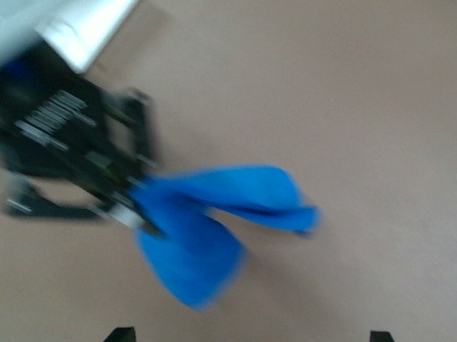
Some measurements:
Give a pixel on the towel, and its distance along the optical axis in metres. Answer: (209, 222), 0.38 m
